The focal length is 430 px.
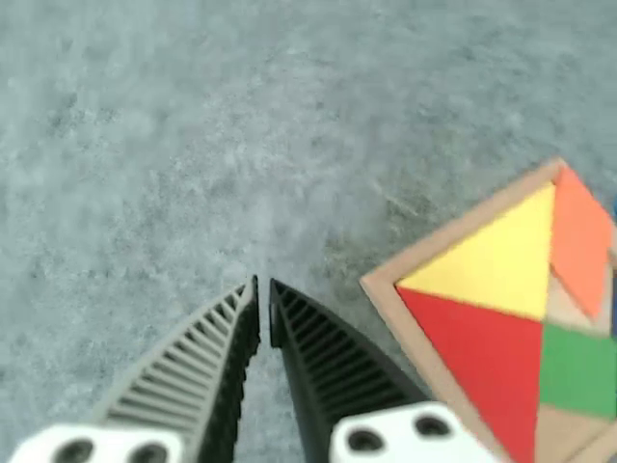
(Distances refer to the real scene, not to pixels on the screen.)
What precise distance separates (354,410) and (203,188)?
0.144 metres

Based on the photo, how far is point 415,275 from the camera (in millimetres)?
198

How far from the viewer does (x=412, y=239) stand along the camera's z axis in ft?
0.672

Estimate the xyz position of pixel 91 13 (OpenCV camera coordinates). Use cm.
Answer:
(-10.6, -10.9, 21.6)

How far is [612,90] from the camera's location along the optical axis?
0.221 meters

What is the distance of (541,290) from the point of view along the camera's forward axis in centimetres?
19.9

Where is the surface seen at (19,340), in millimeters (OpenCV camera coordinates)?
(-122, 45, 185)

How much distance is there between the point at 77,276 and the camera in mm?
192

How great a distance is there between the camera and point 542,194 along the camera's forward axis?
209 millimetres

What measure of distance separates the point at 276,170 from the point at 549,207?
131mm

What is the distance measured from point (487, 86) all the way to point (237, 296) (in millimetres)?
175

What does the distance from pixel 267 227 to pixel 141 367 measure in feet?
0.378

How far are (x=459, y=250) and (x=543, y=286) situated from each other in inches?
1.61

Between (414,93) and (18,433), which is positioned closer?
(18,433)

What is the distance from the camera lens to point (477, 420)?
18.4 centimetres

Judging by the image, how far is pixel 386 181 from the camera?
21.0 cm

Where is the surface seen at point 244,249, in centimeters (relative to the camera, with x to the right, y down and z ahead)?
(-2.8, 0.7, 19.9)

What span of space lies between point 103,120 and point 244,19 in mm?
86

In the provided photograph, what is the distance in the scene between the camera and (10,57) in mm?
209
